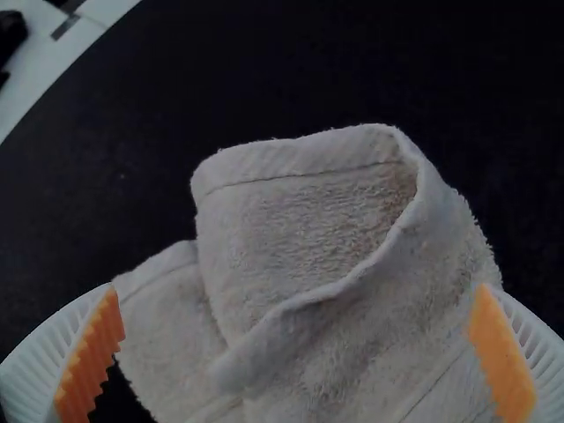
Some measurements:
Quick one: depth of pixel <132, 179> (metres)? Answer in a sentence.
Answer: The camera sees pixel <132, 179> at a depth of 0.297 m.
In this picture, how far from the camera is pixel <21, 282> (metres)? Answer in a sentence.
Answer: Looking through the camera, pixel <21, 282> is about 0.300 m away.
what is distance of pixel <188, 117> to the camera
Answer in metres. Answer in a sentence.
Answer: Pixel <188, 117> lies at roughly 0.305 m from the camera.
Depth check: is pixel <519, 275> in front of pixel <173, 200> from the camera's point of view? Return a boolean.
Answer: True
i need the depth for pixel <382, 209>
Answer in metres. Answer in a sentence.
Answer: The distance from the camera to pixel <382, 209> is 0.158 m.
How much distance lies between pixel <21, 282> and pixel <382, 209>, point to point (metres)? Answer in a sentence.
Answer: Pixel <382, 209> lies at a distance from pixel <21, 282> of about 0.270 m.
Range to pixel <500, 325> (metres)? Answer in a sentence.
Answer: The picture puts pixel <500, 325> at a depth of 0.107 m.
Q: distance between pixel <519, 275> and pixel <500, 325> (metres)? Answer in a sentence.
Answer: The Euclidean distance from pixel <519, 275> to pixel <500, 325> measures 0.084 m.
